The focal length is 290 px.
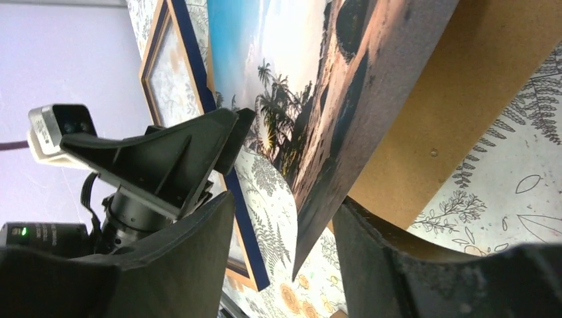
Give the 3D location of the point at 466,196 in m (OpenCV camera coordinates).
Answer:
(0.098, 0.018, 0.152)

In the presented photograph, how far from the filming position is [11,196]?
590 mm

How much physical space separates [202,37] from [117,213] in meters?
0.245

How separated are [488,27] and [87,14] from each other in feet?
2.661

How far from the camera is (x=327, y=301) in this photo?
0.944ft

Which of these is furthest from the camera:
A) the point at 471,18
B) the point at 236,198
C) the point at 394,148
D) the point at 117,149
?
the point at 236,198

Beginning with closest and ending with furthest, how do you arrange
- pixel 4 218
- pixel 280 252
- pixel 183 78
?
pixel 280 252 → pixel 183 78 → pixel 4 218

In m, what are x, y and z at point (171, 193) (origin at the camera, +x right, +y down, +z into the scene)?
(-0.082, 0.023, 0.210)

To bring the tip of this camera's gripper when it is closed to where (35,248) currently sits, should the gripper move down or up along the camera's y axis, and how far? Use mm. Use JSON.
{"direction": "down", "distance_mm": 46}

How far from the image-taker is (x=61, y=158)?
23.8 centimetres

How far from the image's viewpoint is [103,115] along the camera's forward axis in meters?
0.679

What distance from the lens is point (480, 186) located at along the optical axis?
146 mm

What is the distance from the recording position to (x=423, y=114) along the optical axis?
157 mm

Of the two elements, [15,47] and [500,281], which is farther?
[15,47]

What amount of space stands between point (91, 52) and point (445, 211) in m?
0.789

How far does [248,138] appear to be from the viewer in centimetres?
33.0

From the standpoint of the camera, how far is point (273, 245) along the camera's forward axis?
14.00 inches

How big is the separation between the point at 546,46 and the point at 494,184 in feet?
0.208

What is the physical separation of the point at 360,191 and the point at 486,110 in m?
0.096

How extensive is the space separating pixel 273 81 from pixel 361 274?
20.3cm

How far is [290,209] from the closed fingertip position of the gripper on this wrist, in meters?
0.155

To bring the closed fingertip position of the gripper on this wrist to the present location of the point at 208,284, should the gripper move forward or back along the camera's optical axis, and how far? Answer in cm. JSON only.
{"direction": "back", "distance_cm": 4.8}

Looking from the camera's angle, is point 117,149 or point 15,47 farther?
point 15,47

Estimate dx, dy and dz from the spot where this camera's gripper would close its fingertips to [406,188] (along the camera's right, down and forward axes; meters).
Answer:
(0.077, -0.002, 0.028)

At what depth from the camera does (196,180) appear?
20.9 cm

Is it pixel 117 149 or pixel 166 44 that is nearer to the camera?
pixel 117 149

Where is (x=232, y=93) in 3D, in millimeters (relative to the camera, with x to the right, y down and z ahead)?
(-58, -78, 327)
